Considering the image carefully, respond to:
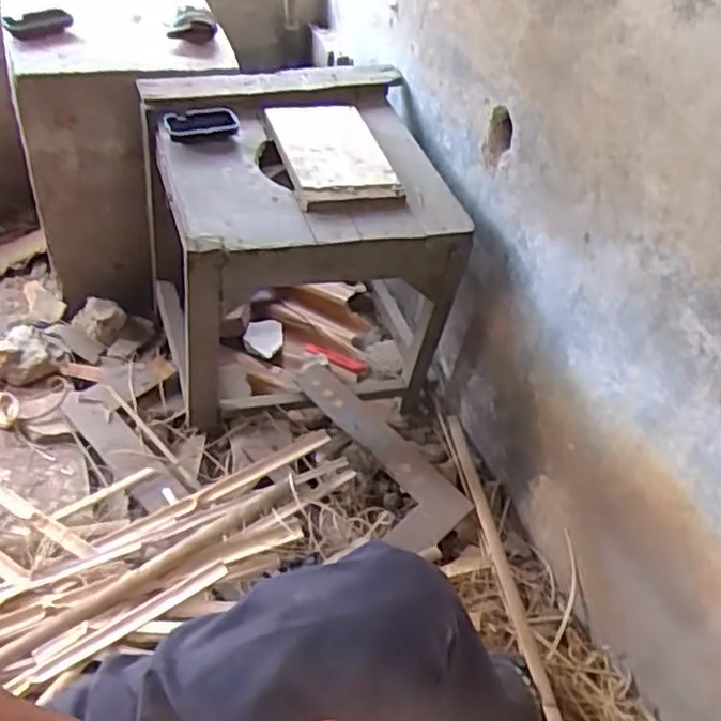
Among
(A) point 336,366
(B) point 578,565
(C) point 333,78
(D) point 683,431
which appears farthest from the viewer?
(A) point 336,366

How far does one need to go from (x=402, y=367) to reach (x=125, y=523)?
57.5 centimetres

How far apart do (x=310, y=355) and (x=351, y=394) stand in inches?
6.50

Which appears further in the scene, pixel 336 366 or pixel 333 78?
pixel 336 366

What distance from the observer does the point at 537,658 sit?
103.1cm

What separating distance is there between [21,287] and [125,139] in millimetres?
405

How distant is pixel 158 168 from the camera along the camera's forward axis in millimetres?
1178

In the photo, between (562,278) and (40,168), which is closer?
(562,278)

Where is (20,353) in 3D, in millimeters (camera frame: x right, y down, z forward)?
(-593, -12, 1302)

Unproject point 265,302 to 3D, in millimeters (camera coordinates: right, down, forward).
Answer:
(-196, -121, 1542)

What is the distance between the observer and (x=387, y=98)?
4.372ft

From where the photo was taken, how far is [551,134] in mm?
965

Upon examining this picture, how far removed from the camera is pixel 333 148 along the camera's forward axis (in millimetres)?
1144

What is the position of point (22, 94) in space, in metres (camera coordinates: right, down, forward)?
(-0.578, -0.455, 1.276)

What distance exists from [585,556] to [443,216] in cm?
54.1

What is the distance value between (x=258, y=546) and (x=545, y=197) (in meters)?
0.612

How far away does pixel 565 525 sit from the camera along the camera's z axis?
1134 mm

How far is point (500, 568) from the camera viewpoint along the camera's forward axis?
1141 mm

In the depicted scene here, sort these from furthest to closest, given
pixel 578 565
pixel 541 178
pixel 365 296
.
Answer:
pixel 365 296, pixel 578 565, pixel 541 178

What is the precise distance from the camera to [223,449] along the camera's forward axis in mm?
1268

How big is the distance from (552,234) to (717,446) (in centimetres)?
35.6

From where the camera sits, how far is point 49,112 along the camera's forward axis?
1298mm

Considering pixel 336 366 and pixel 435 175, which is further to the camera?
pixel 336 366
